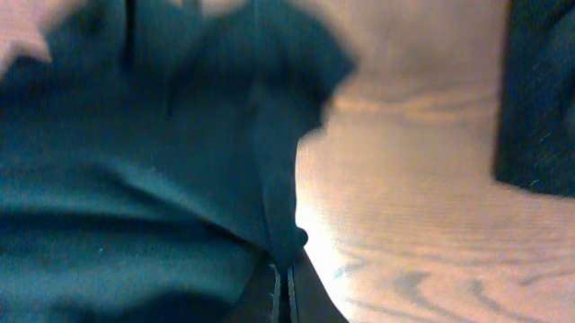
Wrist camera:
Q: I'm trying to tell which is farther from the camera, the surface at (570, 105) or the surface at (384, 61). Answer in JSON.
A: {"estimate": "surface at (384, 61)"}
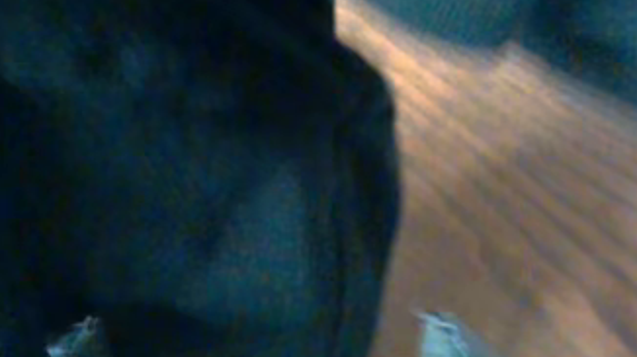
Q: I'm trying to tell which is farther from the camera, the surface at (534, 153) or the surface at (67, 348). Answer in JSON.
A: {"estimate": "surface at (534, 153)"}
